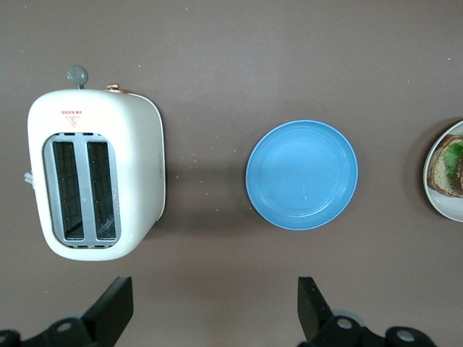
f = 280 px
Q1. Taking error as where the robot ended minus where it should be, in image x increasing rightward: if it should be at the toaster but ended at the sandwich, is the error positive or negative?
A1. positive

Q2. Reading the scene left to right like a line of text, which comes first, the sandwich or the toaster?
A2. the toaster

